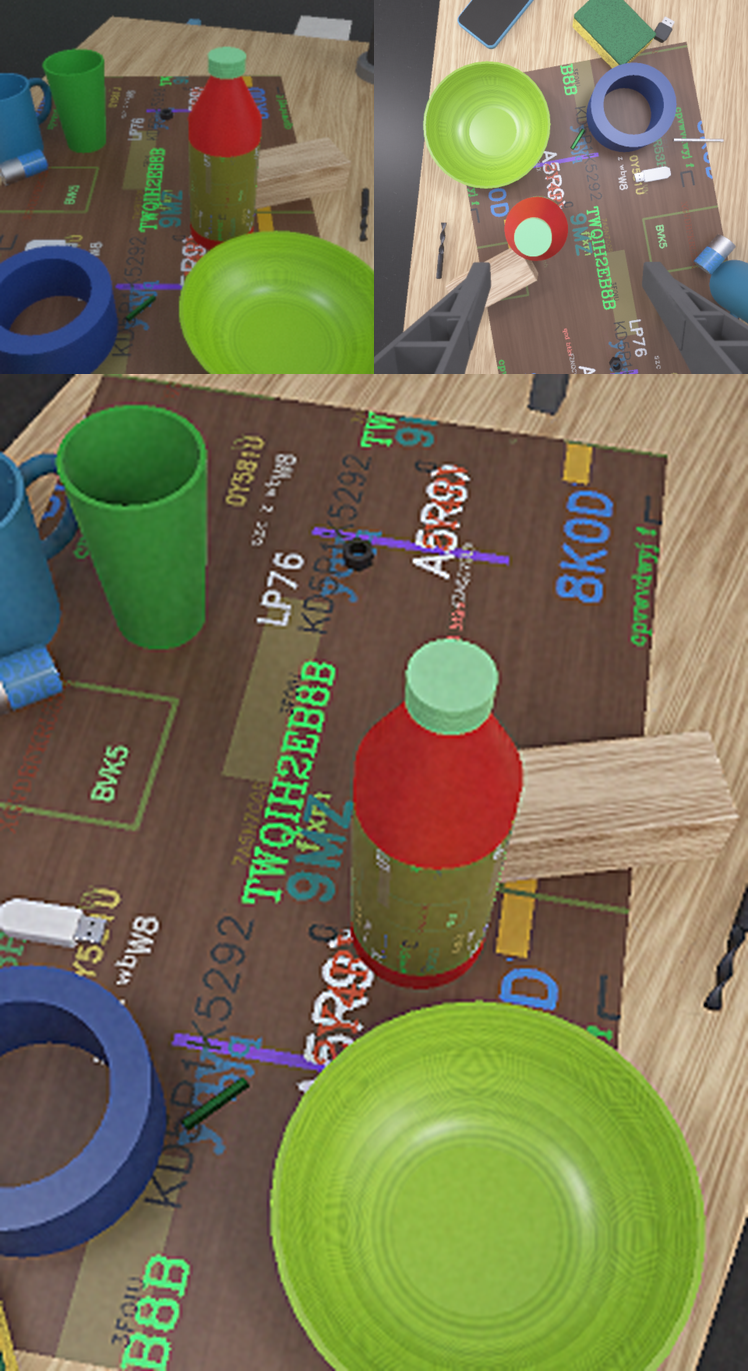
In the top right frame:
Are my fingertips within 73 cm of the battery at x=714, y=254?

Yep.

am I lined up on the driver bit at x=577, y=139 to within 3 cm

Nope.

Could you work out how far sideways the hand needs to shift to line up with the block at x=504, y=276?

5.9 cm to the left.

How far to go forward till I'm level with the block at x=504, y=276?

23.9 cm.

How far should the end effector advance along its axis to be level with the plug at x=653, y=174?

29.5 cm.

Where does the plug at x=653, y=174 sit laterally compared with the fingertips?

14.4 cm to the right.

